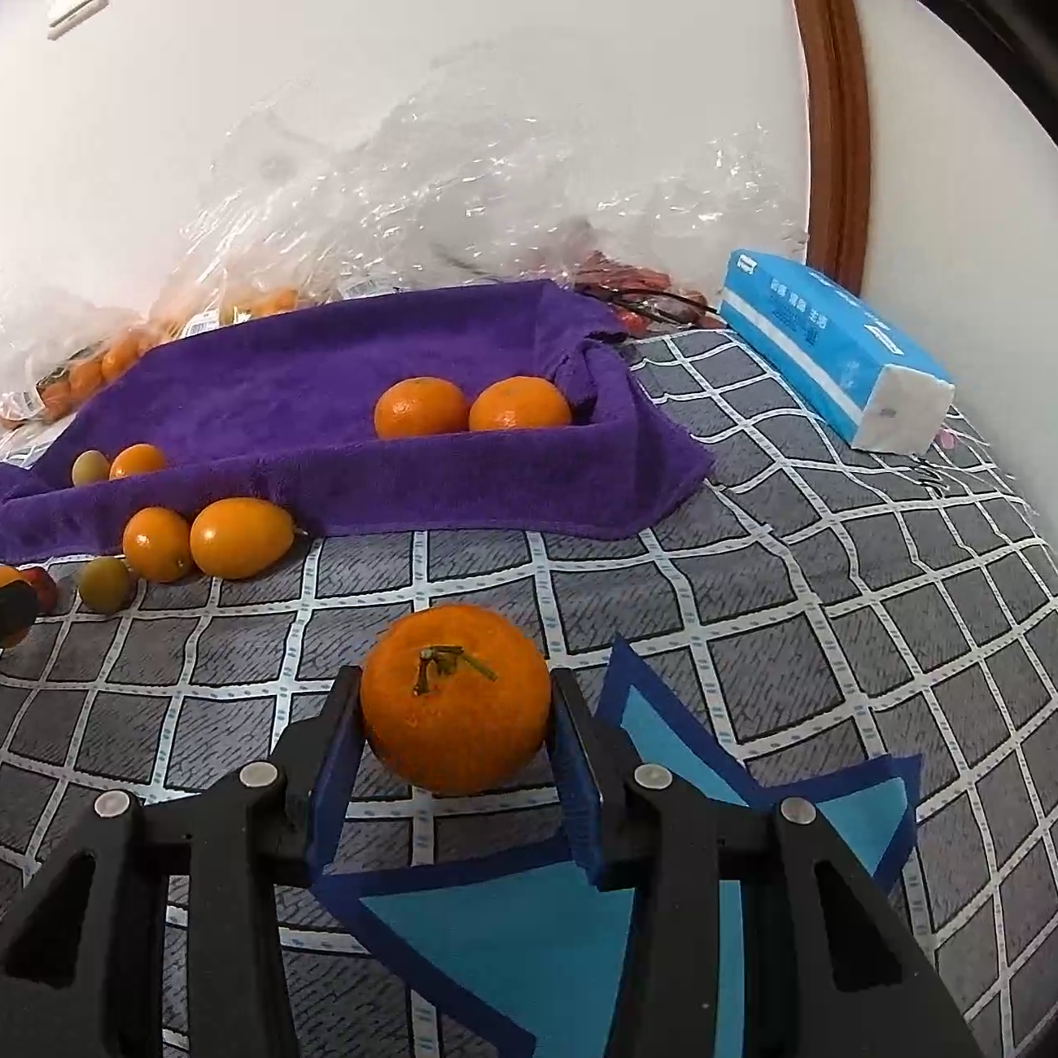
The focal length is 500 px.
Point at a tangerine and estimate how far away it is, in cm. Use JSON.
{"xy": [456, 701], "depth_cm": 9.5}
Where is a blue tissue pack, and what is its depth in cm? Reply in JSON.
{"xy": [837, 351], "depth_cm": 18.8}
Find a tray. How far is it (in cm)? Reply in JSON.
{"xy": [316, 383], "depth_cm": 29.9}
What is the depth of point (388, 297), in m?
0.32
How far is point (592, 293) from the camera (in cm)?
32.3
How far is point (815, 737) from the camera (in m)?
0.11
